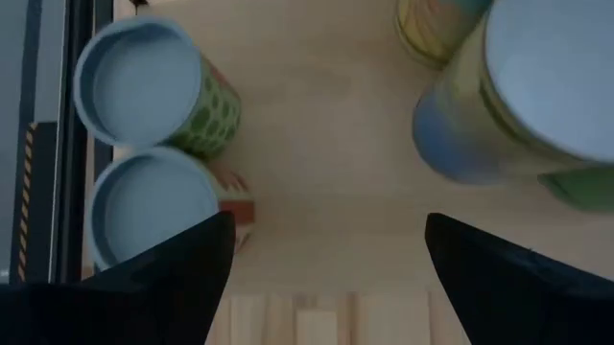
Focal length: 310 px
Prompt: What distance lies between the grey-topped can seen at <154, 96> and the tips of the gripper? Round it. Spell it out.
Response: eleven centimetres

